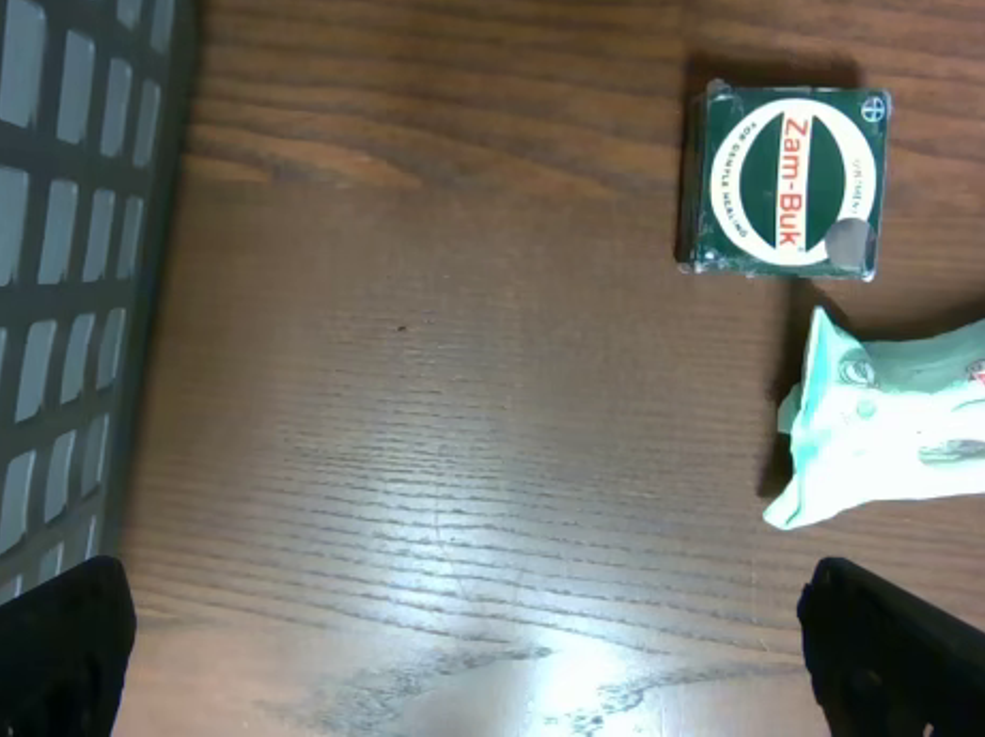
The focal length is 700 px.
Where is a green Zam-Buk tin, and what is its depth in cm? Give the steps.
Location: (785, 171)
Edges: (684, 175), (882, 186)
Size in pixels = √((882 - 684)² + (186 - 175)²) = 198 px
Actual size ≈ 6.4 cm
Depth = focal length · actual size / size in pixels = 700 · 6.4 / 198 = 22.6 cm
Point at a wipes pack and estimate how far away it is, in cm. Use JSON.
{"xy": [979, 409], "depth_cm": 22.4}
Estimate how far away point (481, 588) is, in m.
0.280
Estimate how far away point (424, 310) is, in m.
0.270
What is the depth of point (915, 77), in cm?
25.0
